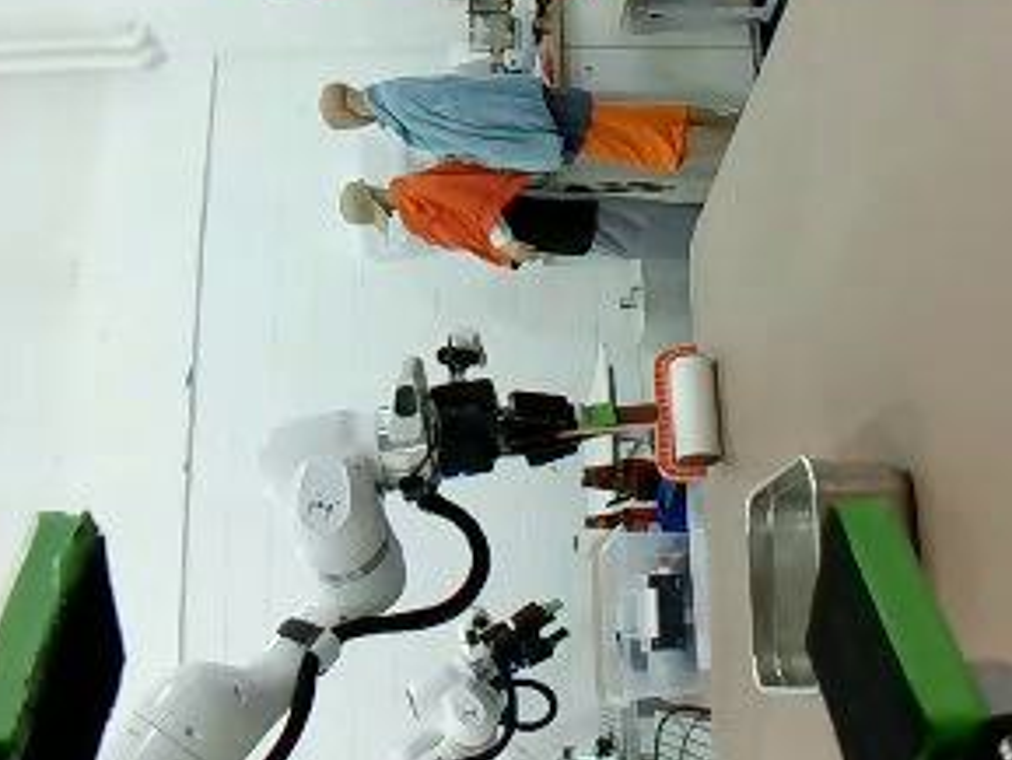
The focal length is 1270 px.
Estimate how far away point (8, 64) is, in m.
5.326
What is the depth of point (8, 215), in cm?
504.4
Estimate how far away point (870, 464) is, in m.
0.689
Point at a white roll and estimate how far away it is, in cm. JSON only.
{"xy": [691, 387], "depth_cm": 120.9}
